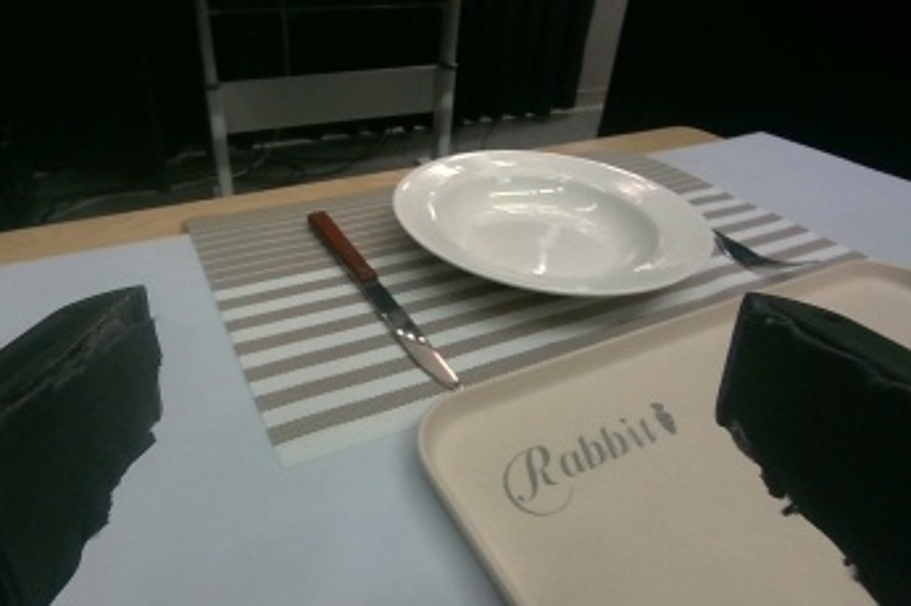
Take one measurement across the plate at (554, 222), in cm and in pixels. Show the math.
Actual size: about 20.8 cm
Edges: (393, 196), (712, 250)
Size in the image = sqrt((712 - 393)^2 + (250 - 196)^2) = 324 px
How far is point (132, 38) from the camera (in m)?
1.434
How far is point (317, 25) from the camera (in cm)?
188.9
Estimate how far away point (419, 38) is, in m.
2.063
